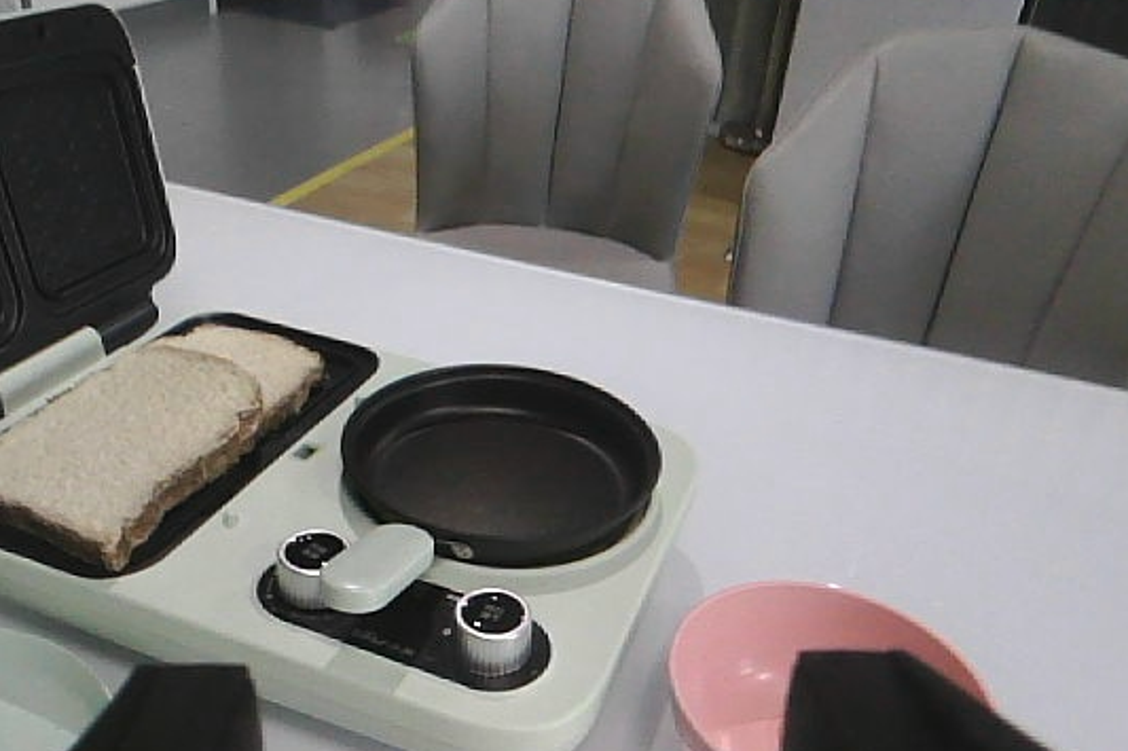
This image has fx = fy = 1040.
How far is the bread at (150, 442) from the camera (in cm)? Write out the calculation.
True size ≈ 13.4 cm
Edge pixels: (18, 528), (253, 376)
Size in the image = √((253 − 18)² + (528 − 376)²) = 280 px
Depth = focal length × true size / size in the image = 1040 × 13.4 / 280 = 49.8 cm
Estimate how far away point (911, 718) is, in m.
0.09
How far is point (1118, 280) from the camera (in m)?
1.10
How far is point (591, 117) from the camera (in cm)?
173.1
